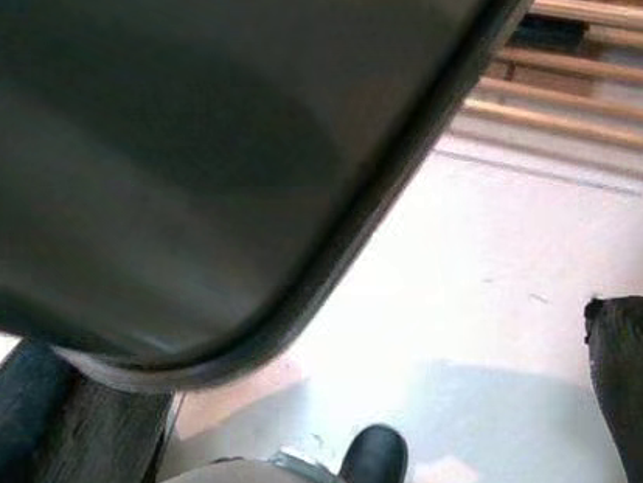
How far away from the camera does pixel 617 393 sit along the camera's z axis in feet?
0.296

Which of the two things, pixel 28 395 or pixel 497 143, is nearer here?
pixel 28 395

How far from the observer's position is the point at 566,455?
60.9 cm

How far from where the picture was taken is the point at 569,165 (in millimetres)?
683

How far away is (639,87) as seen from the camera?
68.1cm

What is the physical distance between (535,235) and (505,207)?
0.145ft

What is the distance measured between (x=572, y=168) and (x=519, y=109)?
0.292ft

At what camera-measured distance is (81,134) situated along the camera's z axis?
0.049 m

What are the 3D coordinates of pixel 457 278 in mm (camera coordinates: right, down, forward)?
(146, 41, 679)

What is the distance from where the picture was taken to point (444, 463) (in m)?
0.631

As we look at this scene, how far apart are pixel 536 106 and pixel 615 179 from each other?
0.123 meters

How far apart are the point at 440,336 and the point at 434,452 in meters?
0.119

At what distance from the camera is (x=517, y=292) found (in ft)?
2.162

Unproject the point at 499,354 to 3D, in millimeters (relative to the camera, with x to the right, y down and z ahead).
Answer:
(183, 118, 647)

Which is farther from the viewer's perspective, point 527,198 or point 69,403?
point 527,198

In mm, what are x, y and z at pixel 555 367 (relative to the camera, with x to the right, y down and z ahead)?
(236, 127, 631)

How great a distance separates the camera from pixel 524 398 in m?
0.630

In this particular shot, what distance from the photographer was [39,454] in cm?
6.0

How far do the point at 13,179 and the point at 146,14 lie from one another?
17mm

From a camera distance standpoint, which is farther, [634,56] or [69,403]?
[634,56]

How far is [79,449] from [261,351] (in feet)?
0.074
